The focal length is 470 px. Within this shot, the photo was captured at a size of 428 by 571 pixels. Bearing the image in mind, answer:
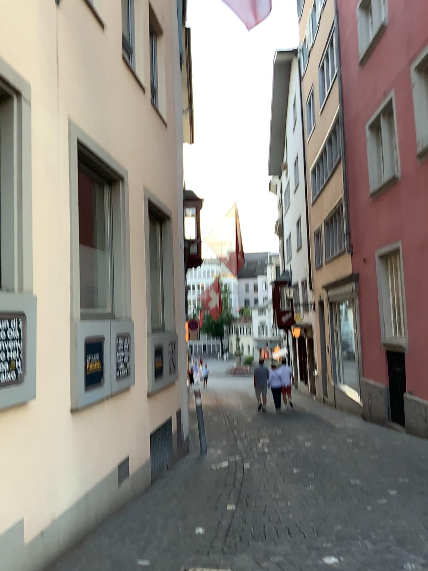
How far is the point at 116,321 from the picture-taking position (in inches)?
196

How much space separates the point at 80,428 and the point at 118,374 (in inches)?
37.0

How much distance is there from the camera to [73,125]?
4090mm

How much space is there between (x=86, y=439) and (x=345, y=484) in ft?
8.69

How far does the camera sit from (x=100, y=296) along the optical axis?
4.76m

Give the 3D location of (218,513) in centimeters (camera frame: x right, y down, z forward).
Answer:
(5, 217, 438)

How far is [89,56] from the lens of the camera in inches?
182

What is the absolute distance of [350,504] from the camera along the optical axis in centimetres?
433

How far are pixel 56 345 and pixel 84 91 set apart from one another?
2.42m

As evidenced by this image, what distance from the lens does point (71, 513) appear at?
12.3ft

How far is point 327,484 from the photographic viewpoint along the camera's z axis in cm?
487

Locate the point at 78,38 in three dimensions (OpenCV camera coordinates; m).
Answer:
(-1.24, -2.21, 4.33)

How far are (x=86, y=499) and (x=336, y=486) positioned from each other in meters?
2.46

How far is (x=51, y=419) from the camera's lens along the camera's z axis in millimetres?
3490

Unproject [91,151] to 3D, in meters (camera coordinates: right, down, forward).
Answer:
(-1.16, -1.22, 4.52)

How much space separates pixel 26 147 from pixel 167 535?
3.25 meters

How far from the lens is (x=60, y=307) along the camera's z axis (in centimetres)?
367
